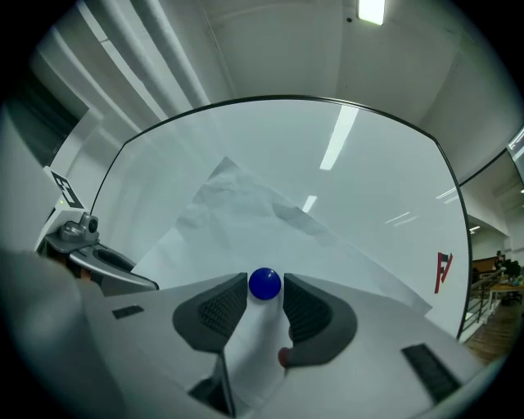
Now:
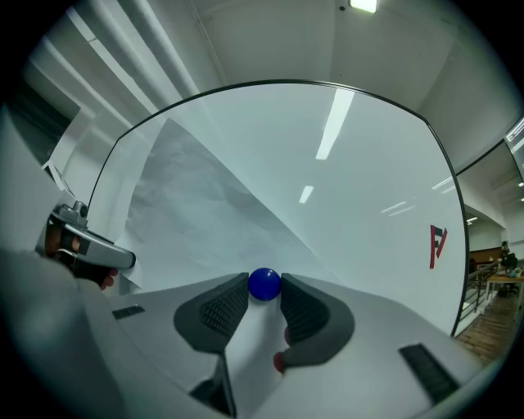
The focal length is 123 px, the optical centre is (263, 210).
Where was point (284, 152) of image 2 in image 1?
[292, 165]
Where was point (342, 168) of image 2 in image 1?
[347, 182]
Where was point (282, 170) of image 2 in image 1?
[290, 183]
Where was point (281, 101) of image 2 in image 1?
[288, 114]
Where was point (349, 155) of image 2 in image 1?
[353, 169]
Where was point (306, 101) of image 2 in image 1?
[312, 114]
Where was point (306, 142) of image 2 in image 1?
[313, 156]
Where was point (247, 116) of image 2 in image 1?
[256, 129]
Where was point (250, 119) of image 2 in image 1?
[258, 132]
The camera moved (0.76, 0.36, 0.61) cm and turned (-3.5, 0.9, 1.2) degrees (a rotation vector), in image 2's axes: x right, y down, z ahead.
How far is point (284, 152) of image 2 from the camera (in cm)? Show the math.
In image 1: (292, 165)
Lens distortion: small
Corrected for the turn = (292, 165) rotated by (3.5, -0.9, -1.2) degrees = (290, 156)
Shift in x = 290 - 284 = 6 px, too small to triangulate
Depth: about 14.0 cm
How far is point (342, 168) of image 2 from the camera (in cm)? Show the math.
In image 1: (347, 182)
Lens distortion: too large to triangulate
Depth: about 12.4 cm
